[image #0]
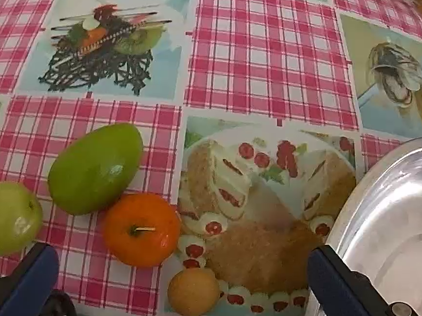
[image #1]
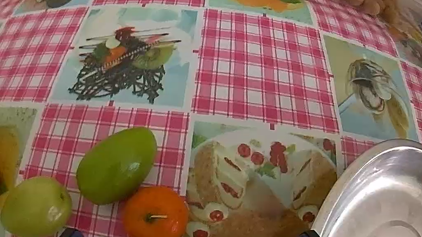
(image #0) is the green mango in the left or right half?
Left
